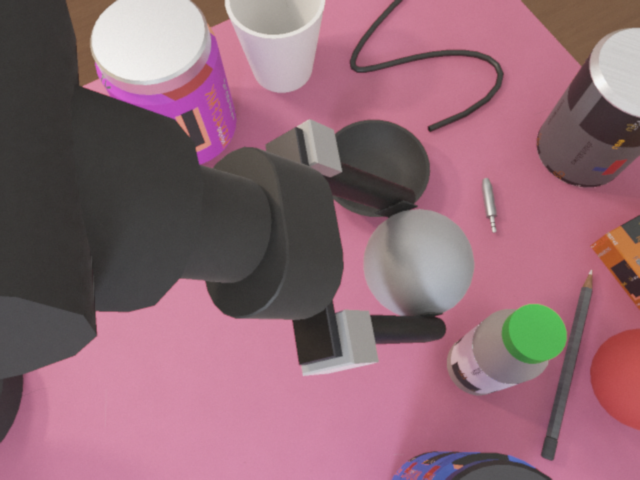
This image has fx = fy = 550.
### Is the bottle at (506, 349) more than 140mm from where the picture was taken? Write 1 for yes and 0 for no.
1

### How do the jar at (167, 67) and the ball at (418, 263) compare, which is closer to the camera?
The ball

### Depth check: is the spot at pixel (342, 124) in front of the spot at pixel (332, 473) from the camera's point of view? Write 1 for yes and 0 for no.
0

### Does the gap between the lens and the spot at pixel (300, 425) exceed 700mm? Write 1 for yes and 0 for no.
0

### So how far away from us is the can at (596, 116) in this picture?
381mm

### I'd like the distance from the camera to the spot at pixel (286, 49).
428mm

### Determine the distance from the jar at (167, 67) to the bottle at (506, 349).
274mm

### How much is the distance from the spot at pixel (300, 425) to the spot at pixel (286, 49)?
282mm

